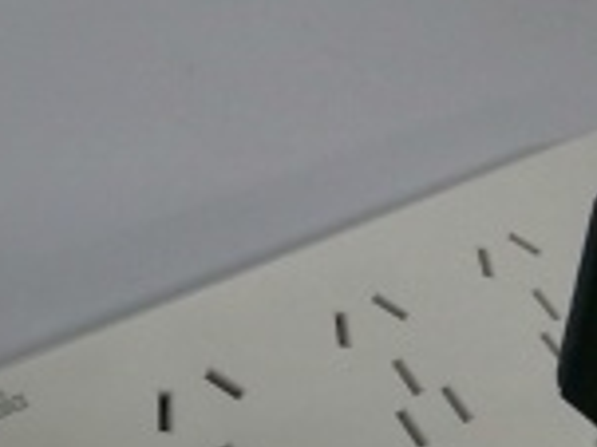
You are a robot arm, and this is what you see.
I want to know how far point (x=361, y=342) is from point (x=405, y=385).
1) 0.012 meters
2) 0.052 meters
3) 0.108 meters
4) 0.025 meters
1) 0.012 meters
Between point (x=393, y=187) and point (x=563, y=286), what's closest to the camera?
1) point (x=563, y=286)
2) point (x=393, y=187)
1) point (x=563, y=286)
Need depth of point (x=417, y=342) from the camera.
1) 0.503 meters
2) 0.191 meters
3) 0.117 meters
4) 0.310 meters
2) 0.191 meters
Depth estimate for point (x=361, y=342), please.
1) 0.130 meters
2) 0.185 meters
2) 0.185 meters
Along the optical axis, what's the offset from point (x=405, y=385) to point (x=73, y=13)?
1) 0.054 meters
2) 0.031 meters
1) 0.054 meters
